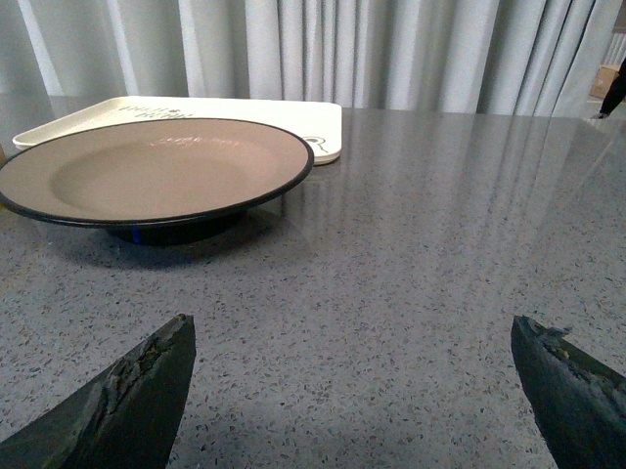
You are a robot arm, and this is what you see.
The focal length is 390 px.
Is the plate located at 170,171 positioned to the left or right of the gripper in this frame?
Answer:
left
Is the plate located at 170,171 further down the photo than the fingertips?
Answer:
no
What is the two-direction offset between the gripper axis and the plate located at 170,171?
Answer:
left: 13.1 centimetres and down: 4.6 centimetres
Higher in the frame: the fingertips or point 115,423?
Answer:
the fingertips
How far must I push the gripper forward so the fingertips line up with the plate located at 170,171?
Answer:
roughly 24.1 centimetres
